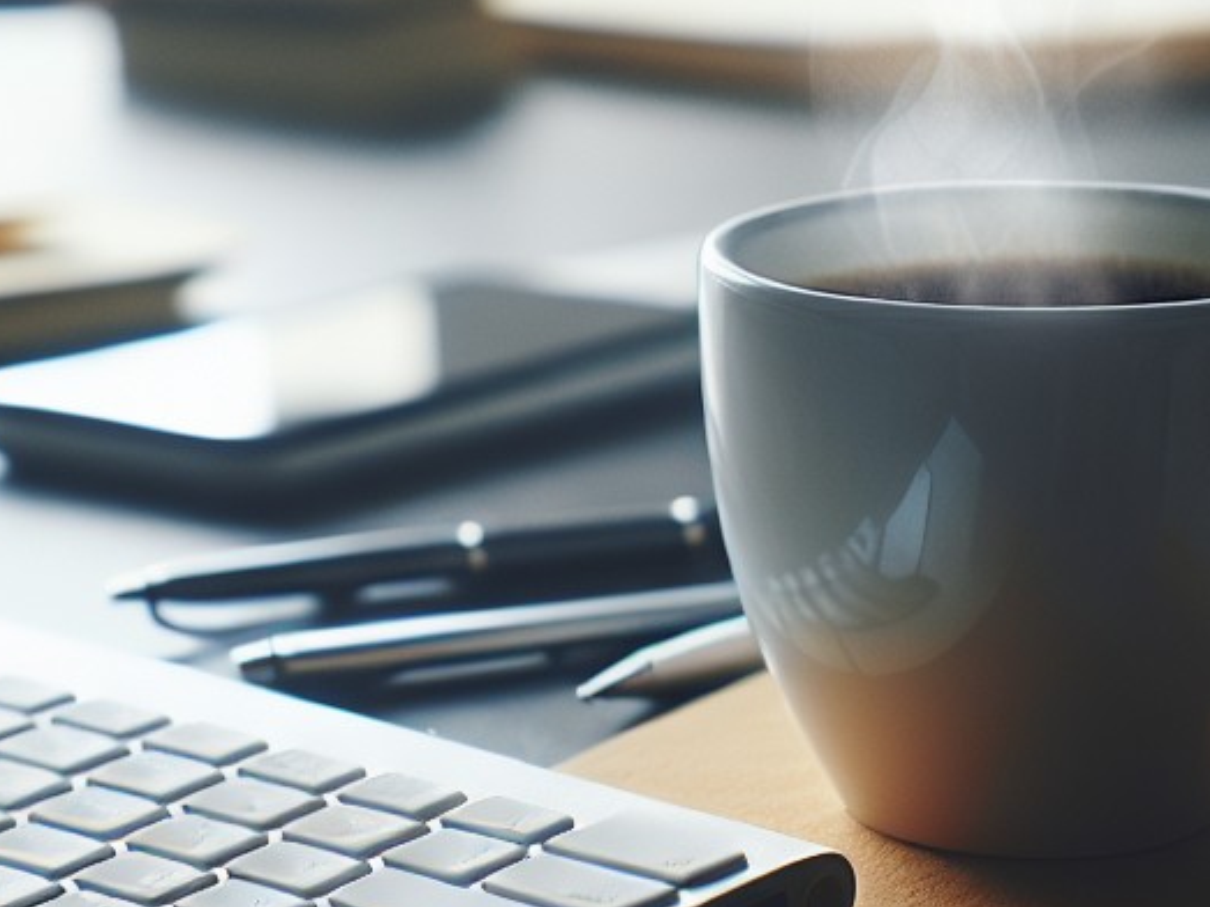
1. Depth reading at the white ceramic coffee mug?
Along the camera's viewing axis, the white ceramic coffee mug is 0.560 meters out.
2. Quick one: depth of the smartphone?
The smartphone sits 0.773 meters from the camera.
3. What is the direct line distance between the smartphone near (336, 392) and the black pen near (456, 563)?
The Euclidean distance from the smartphone near (336, 392) to the black pen near (456, 563) measures 0.087 meters.
4. Say whether the black pen near (456, 563) is located less than 1 meter from the camera that shot this.
Yes.
5. how about the surface at (426, 584), is it farther than 0.32 meters from the camera
Yes.
6. What is the depth value of the surface at (1109, 422)?
Judging by eye, the surface at (1109, 422) is 0.559 meters from the camera.
7. Let me know the depth of the surface at (1037, 736).
The z-distance from the camera to the surface at (1037, 736) is 0.566 meters.
